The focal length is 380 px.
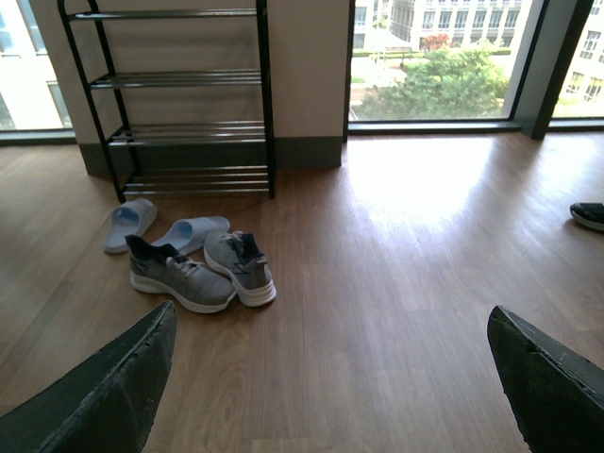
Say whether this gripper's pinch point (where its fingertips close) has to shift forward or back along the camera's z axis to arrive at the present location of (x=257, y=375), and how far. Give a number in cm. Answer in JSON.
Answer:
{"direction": "forward", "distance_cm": 58.4}

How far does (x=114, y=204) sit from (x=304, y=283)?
0.730 metres

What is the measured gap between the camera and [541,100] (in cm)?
165.9

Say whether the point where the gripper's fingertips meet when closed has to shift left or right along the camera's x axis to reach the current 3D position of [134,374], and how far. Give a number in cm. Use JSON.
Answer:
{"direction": "left", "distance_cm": 4.2}

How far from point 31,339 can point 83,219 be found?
0.480 metres

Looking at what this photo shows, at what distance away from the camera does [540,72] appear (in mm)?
1647

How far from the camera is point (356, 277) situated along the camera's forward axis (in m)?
0.910

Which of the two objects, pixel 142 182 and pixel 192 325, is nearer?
pixel 192 325

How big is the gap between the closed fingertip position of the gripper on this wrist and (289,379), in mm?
626

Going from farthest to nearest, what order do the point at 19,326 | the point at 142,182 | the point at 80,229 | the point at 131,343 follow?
the point at 142,182
the point at 80,229
the point at 19,326
the point at 131,343

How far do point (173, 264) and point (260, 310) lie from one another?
212 mm

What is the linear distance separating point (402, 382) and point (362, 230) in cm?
49.7

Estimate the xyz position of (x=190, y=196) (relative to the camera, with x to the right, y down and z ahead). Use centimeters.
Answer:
(-38.0, -11.6, 127.2)

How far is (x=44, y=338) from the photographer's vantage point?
2.472 feet

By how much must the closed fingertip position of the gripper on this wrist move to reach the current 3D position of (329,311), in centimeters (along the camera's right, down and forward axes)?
(5.1, 15.2, 71.2)

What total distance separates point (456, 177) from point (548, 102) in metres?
0.702

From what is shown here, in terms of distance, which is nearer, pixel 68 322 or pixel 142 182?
pixel 68 322

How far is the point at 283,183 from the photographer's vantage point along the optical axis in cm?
135.0

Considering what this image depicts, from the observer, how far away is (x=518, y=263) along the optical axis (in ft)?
3.121

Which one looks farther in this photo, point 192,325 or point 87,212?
point 87,212

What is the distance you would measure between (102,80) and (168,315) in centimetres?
134.5

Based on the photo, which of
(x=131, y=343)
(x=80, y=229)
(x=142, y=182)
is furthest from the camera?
(x=142, y=182)

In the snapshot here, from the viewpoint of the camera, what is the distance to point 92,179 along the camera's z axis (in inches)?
54.19

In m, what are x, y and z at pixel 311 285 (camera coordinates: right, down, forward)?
(0.022, 0.128, 0.885)

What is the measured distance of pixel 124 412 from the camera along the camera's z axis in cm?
7.4

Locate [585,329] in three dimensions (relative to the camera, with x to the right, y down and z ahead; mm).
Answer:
(580, 202, 763)

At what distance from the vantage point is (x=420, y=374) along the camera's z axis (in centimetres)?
68.3
